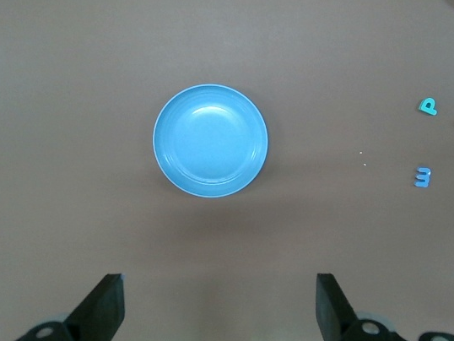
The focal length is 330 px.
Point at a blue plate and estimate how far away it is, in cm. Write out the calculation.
Pixel: (209, 137)
Edge pixels: (170, 100), (250, 181)
Apparent span = sqrt((250 - 170)**2 + (181 - 100)**2) = 114 px
Real span ~ 19.7 cm
Distance from the camera = focal length * real span / apparent span = 330 * 19.7 / 114 = 57.0 cm
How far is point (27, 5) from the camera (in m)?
0.537
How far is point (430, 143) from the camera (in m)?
0.597
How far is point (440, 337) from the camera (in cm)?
9.6
